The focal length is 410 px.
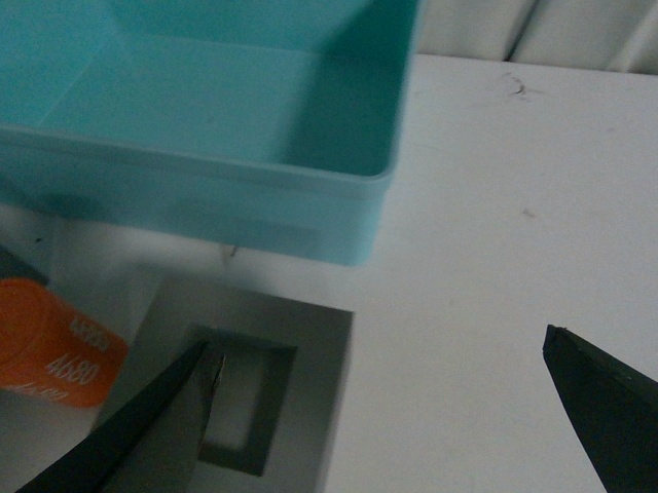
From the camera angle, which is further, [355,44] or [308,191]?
[355,44]

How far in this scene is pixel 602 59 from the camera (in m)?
0.36

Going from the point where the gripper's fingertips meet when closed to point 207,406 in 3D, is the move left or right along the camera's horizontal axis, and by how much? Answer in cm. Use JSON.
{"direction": "left", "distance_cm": 3.7}

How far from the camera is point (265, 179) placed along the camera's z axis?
19.5cm

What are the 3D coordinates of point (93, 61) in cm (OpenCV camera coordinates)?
(-22.3, -18.0, 38.3)

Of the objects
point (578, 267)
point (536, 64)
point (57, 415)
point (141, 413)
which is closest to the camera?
point (141, 413)

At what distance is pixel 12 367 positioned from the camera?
16.9 centimetres

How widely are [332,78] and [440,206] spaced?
0.511 ft

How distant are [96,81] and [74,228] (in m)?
0.16

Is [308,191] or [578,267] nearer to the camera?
[308,191]

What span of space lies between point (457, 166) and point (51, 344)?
0.924ft

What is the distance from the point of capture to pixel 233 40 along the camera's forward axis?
0.38 metres

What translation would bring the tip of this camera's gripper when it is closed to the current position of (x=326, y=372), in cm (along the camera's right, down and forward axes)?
(-0.9, 2.5, 6.1)

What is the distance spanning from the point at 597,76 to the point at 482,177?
168 millimetres

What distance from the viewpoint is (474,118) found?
341 mm

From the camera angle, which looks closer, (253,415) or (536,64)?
(253,415)

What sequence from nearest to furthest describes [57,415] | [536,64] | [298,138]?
[57,415], [298,138], [536,64]

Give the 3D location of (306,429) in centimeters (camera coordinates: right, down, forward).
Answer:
(-0.8, 6.6, 15.1)

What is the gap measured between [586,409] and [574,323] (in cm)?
19.5

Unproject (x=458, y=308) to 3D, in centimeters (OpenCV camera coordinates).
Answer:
(8.2, 3.6, 26.0)

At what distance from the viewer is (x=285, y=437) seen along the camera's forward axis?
0.491ft

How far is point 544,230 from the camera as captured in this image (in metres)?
0.29

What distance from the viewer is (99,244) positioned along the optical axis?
0.29 meters

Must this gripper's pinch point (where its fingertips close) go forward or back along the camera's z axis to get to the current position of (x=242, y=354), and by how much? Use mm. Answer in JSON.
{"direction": "forward", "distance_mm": 73}

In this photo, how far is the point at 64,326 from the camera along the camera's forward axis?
0.19 meters

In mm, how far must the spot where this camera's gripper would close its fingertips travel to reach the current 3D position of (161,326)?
112

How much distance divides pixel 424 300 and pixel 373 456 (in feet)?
0.32
